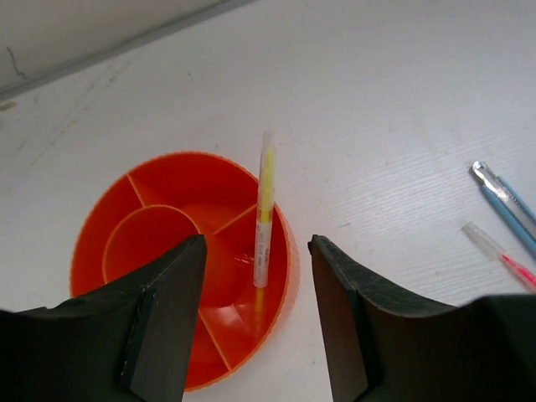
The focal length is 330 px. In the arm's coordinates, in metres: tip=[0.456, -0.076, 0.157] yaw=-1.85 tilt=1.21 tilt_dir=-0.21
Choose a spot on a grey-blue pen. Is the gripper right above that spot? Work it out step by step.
Grey-blue pen: at (503, 198)
Where the gripper would land: (280, 260)
Gap right in the picture ≈ 0.170 m
Gap up in the picture ≈ 0.053 m
Picture right, in the arm's axes = (cos(yaw), sin(yaw)) = (cos(-1.85), sin(-1.85)) = (-0.276, -0.961)
Picture up, in the arm's axes = (-sin(yaw), cos(yaw)) = (0.961, -0.276)
Move = gap right × picture right + gap up × picture up = 0.170 × (-0.276, -0.961) + 0.053 × (0.961, -0.276) = (0.004, -0.178) m
New position = tip + move = (0.456, -0.076) + (0.004, -0.178) = (0.460, -0.254) m
Distance to move = √(0.004² + (-0.178)²) = 0.178 m
Lined up (within 0.02 m)? 0.178 ≥ 0.02, so no
